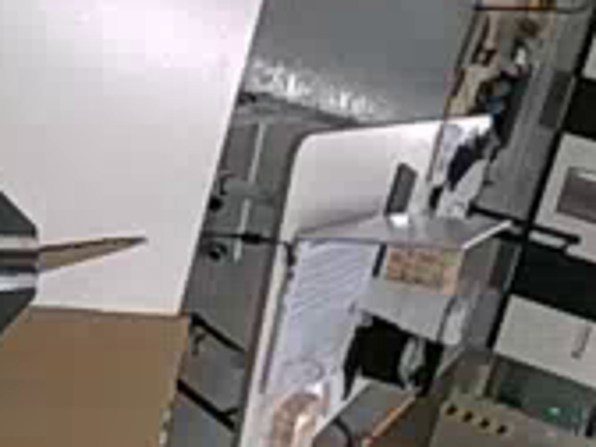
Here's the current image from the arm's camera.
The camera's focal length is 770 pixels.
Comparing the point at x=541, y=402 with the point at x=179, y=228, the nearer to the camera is the point at x=179, y=228.
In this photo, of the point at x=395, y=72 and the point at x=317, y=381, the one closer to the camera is the point at x=317, y=381.
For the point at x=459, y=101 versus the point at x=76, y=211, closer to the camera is the point at x=76, y=211.
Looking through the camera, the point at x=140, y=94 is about 0.49 meters away.
